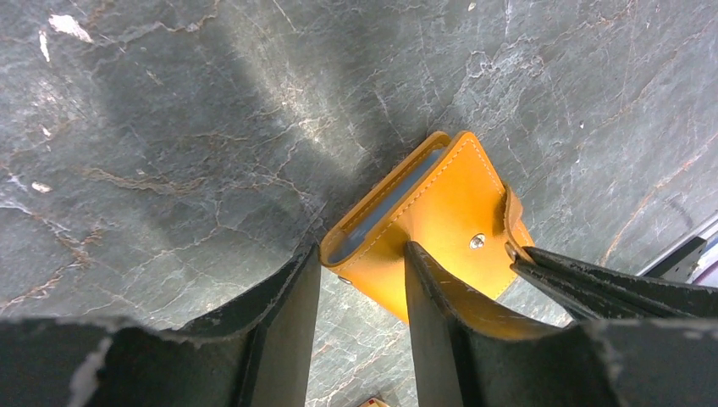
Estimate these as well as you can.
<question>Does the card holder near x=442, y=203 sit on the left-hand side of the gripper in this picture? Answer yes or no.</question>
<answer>No</answer>
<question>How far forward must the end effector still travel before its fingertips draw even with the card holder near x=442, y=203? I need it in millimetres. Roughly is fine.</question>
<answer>13 mm more.</answer>
